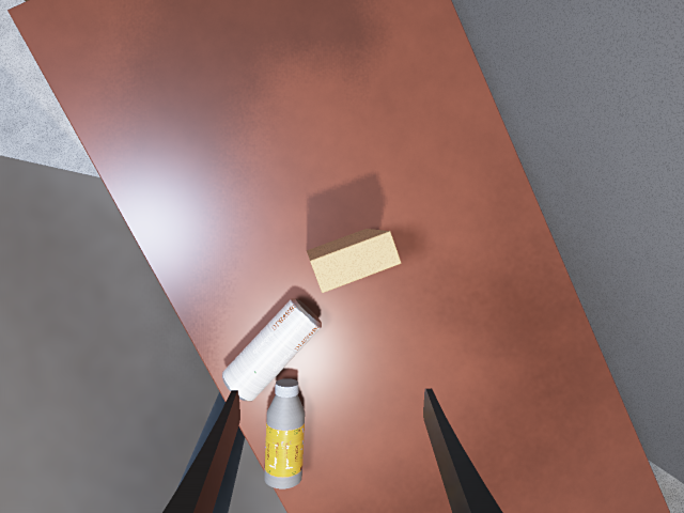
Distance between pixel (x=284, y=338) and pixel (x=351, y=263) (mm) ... 153
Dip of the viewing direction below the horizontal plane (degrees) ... 82
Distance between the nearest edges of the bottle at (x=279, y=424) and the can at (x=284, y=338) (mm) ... 6
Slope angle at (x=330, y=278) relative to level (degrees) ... 0
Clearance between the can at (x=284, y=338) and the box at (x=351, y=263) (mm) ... 38
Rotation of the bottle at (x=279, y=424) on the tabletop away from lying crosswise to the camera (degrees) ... 87
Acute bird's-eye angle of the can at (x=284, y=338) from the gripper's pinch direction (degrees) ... 47
